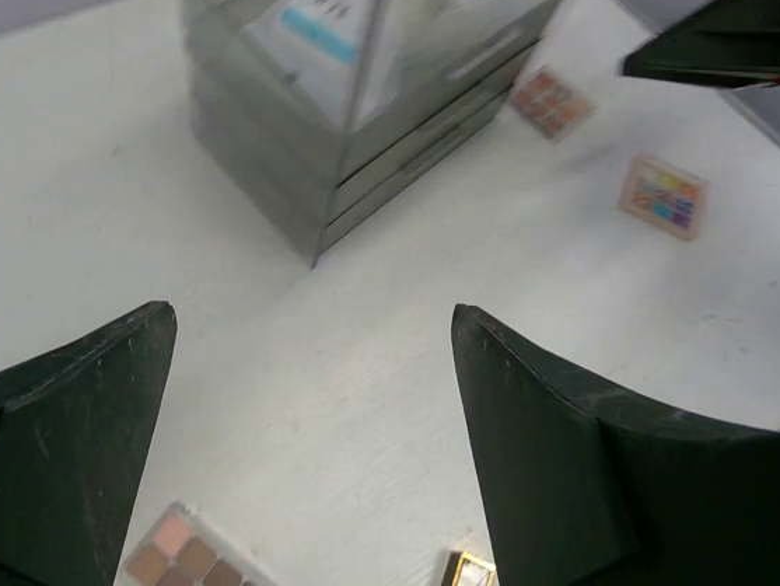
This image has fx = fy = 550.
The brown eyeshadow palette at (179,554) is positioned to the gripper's left.
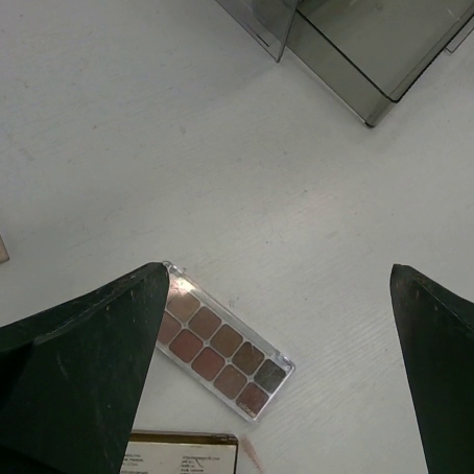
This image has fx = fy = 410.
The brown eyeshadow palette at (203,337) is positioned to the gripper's left.
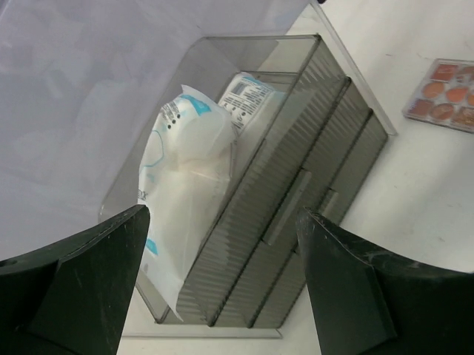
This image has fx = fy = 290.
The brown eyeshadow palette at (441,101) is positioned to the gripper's right.
